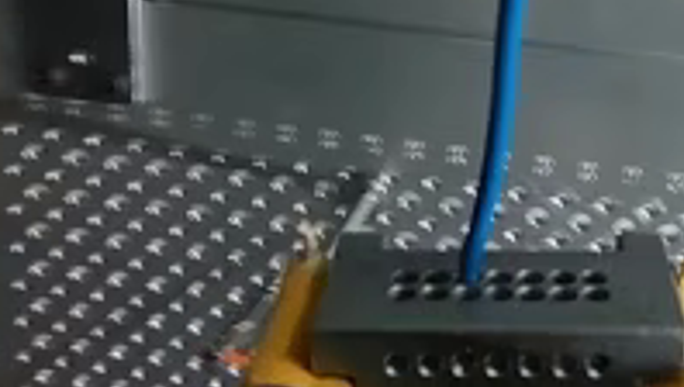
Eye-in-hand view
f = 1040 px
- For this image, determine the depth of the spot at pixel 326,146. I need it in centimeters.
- 48.4 centimeters
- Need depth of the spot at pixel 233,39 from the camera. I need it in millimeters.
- 477 millimeters
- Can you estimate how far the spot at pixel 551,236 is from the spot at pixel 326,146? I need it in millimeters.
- 112 millimeters
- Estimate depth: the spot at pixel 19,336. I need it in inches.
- 22.0 inches
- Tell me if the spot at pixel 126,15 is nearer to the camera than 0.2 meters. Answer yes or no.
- No
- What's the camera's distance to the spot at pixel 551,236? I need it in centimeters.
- 47.3 centimeters
